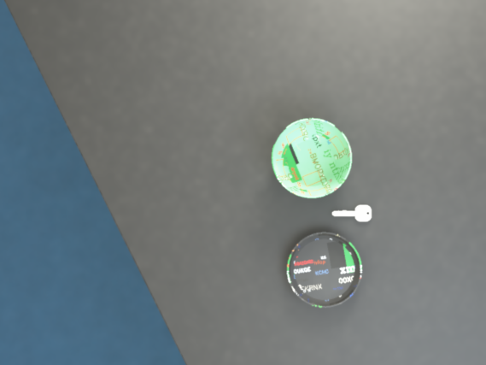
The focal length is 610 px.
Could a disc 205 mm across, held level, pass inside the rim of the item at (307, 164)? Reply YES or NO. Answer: NO
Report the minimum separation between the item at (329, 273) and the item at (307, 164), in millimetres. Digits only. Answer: 51
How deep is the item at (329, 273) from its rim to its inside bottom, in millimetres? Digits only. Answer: 13
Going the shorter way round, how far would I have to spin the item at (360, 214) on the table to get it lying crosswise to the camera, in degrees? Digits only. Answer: 1
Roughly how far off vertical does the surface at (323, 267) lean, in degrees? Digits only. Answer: 90
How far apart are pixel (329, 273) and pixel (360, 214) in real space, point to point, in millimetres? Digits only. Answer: 94
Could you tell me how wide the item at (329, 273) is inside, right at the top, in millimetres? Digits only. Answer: 100
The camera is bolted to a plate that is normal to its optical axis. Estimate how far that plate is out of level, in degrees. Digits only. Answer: 9
